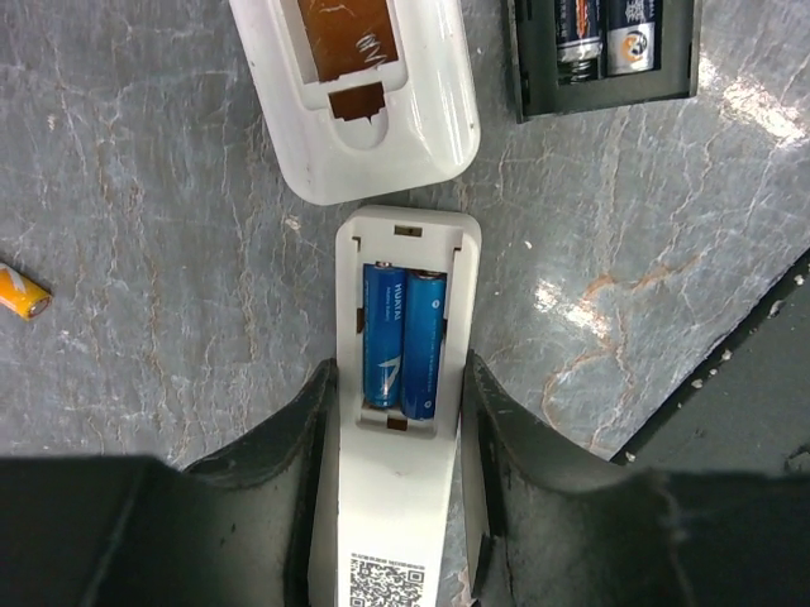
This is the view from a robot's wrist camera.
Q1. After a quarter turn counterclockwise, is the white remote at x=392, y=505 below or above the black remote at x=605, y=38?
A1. below

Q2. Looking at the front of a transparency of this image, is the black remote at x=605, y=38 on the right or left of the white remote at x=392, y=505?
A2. right

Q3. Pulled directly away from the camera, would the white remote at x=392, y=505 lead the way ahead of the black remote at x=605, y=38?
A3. yes

